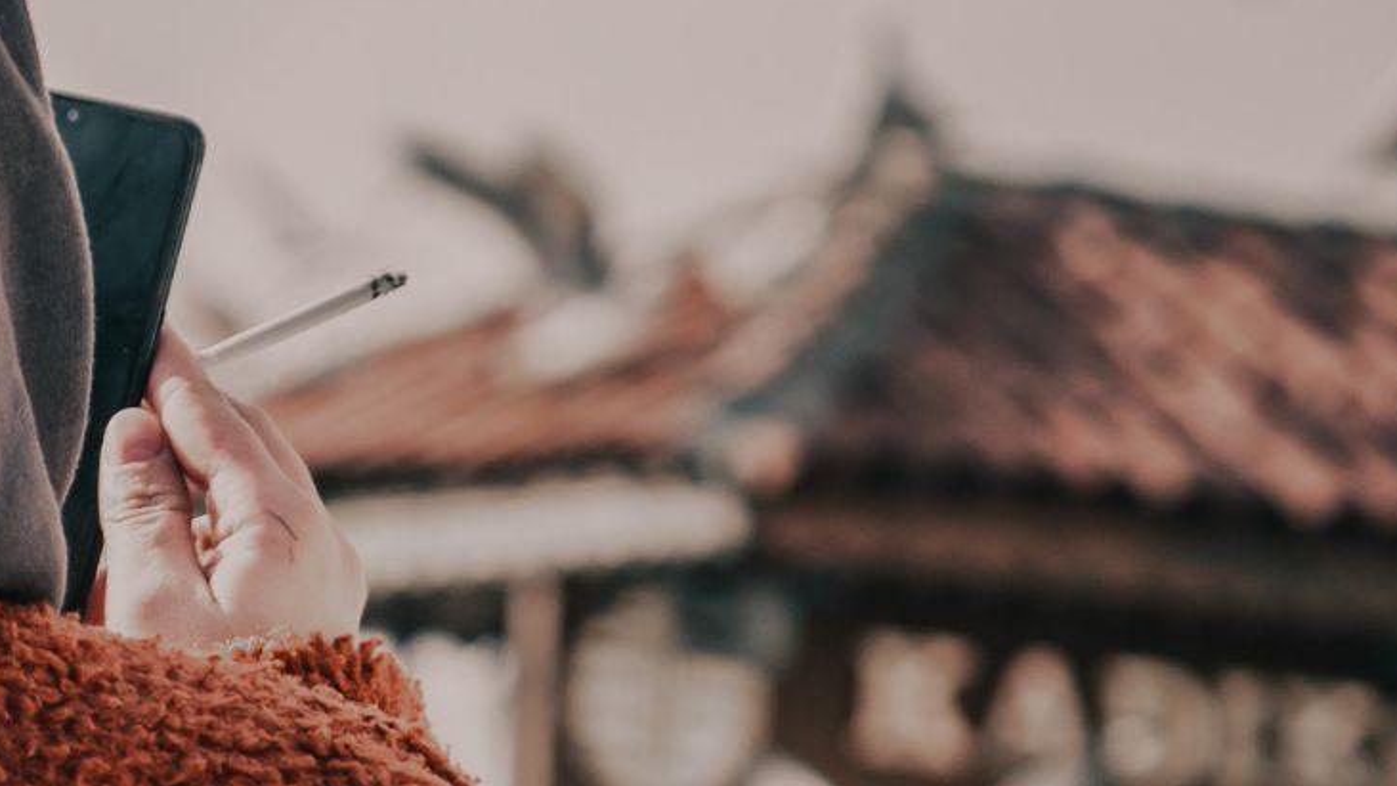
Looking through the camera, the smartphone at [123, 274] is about 143.7 centimetres away.
